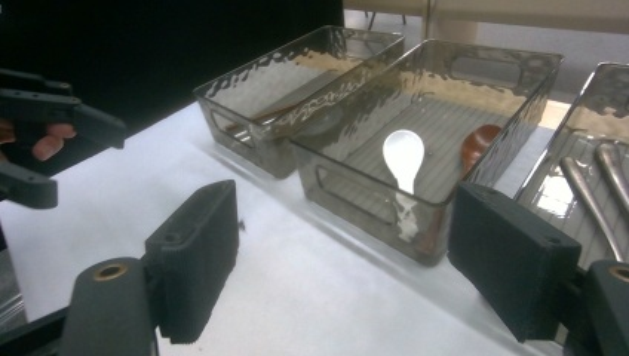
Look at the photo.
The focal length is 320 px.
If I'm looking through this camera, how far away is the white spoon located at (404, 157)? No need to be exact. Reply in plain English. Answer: I'd say 13 inches.
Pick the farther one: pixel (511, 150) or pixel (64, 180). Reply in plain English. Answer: Pixel (64, 180) is the more distant one.
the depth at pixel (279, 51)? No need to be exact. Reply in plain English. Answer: The camera is 19 inches from pixel (279, 51).
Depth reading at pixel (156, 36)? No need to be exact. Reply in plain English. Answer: Maybe 27 inches.
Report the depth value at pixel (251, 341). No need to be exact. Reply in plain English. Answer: Pixel (251, 341) sits about 9 inches away.
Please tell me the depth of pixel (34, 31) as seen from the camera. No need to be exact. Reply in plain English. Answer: Roughly 22 inches.
